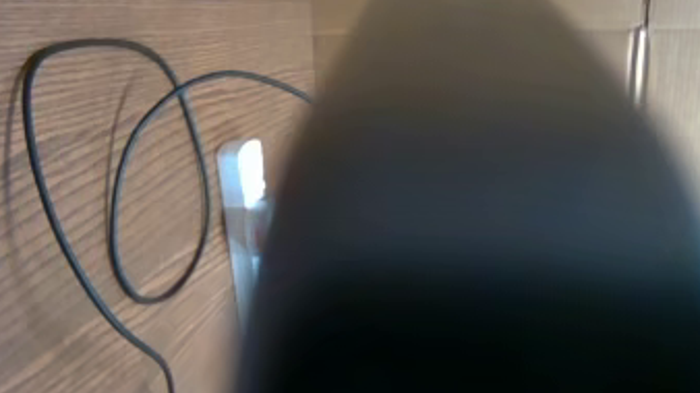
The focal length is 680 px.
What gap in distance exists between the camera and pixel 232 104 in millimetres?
675

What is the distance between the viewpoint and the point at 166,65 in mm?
546

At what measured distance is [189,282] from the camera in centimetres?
58.0

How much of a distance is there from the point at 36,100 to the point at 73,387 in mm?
176

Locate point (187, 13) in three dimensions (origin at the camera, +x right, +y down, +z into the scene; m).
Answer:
(-0.134, -0.151, 0.580)

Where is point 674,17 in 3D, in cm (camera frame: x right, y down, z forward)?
(41.6, -22.9, 85.3)

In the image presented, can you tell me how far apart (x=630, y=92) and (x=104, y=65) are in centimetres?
68.2

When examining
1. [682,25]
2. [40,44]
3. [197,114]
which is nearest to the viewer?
[40,44]

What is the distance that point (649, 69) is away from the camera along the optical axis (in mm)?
872

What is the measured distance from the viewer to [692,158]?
34.77 inches

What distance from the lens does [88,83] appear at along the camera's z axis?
446 mm

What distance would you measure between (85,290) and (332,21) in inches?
24.26

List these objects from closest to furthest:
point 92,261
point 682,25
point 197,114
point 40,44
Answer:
point 40,44
point 92,261
point 197,114
point 682,25

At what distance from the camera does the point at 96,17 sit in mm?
455

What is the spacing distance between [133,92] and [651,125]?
68.1 cm

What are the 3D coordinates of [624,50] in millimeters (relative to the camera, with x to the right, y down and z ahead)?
(360, -191, 874)

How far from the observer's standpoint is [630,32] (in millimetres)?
868

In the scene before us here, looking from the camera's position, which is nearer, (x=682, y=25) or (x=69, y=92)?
(x=69, y=92)

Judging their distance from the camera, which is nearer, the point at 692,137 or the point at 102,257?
the point at 102,257

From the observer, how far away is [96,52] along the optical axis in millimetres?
454

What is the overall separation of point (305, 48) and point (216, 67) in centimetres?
29.2

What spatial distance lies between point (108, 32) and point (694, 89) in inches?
28.74
